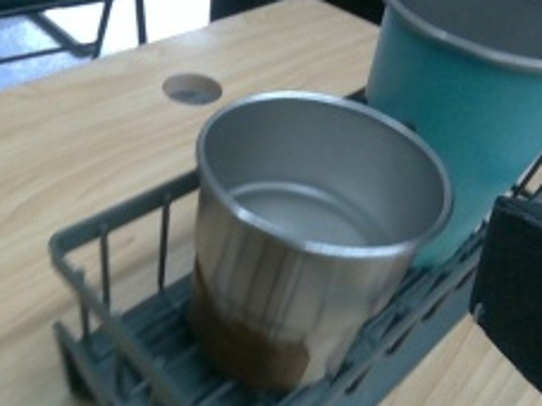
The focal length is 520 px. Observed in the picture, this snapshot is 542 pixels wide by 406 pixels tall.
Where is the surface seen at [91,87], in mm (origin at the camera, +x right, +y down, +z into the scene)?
(-146, -95, 405)

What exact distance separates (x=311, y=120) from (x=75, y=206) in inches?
6.92

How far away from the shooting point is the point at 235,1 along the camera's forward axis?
1440 mm

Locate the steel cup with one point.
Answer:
(313, 235)

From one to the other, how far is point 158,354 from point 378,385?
104mm

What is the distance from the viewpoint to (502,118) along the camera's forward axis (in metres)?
0.189

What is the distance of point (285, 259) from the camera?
0.142 metres

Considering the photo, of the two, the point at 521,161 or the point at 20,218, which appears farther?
the point at 20,218

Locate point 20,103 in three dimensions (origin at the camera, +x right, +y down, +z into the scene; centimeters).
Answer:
(-19.2, -7.7, 37.2)

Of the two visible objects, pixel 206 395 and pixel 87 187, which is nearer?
pixel 206 395

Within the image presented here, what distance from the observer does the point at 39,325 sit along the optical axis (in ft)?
0.797

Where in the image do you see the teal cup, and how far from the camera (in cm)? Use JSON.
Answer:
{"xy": [483, 91], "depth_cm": 18.2}

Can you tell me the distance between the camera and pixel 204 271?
17.4 cm

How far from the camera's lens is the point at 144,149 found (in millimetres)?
359

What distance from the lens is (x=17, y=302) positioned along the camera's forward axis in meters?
0.250

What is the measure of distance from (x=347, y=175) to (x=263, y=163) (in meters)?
0.032

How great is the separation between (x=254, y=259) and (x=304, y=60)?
0.377m

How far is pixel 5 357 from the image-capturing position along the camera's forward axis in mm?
228

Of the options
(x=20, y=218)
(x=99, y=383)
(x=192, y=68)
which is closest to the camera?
(x=99, y=383)
